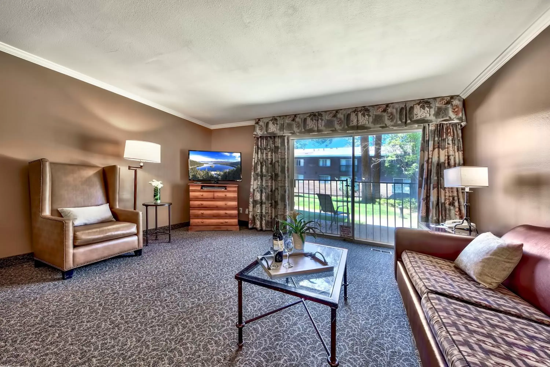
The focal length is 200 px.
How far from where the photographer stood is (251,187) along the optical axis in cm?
424

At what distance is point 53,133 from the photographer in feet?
8.03

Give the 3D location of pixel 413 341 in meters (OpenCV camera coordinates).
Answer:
(0.93, 1.05, 1.32)

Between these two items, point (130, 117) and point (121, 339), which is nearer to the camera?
point (121, 339)

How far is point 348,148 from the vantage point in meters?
3.59

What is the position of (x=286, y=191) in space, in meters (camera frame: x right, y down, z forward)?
(0.23, 0.16, 3.97)

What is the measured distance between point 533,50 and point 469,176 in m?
1.10

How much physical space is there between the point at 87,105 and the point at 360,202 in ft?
14.6

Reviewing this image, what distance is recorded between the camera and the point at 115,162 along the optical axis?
122 inches

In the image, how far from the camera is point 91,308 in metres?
1.59

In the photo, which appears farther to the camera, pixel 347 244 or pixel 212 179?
pixel 212 179

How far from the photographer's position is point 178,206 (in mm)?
4098

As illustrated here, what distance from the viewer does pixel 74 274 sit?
6.93 feet

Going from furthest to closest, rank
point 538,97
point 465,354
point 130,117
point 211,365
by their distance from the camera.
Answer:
point 130,117
point 538,97
point 211,365
point 465,354

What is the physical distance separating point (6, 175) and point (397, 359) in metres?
3.94

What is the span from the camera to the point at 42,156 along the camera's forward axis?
2.38 m

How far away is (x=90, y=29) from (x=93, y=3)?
36 centimetres

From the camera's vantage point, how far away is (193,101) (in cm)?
332

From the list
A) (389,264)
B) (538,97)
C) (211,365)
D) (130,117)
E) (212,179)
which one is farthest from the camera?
(212,179)

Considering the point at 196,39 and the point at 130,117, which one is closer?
the point at 196,39

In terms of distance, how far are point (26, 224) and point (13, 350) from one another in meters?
1.80

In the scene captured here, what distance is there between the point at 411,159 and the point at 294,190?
82.5 inches

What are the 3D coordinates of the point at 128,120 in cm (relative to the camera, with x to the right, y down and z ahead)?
(-239, -103, 321)
